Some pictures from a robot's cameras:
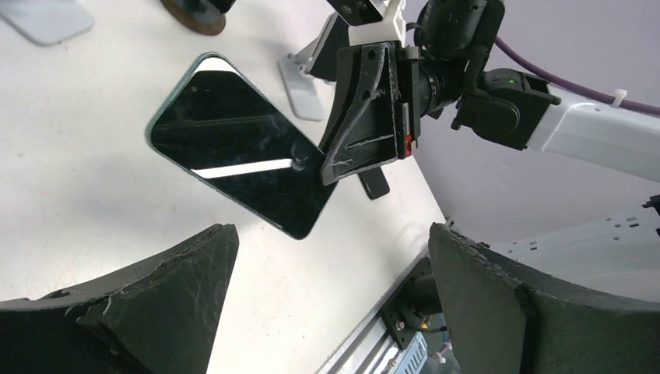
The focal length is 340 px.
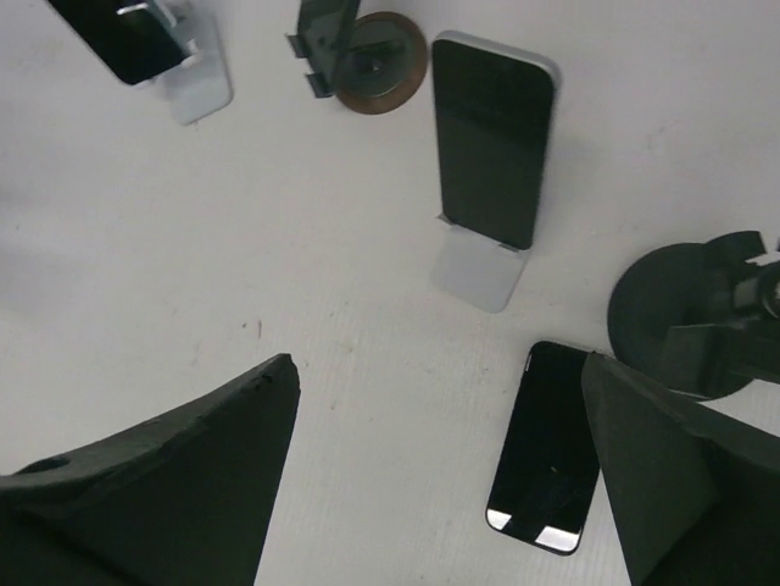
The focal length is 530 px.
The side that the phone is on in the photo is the right.
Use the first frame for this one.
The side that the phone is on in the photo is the left.
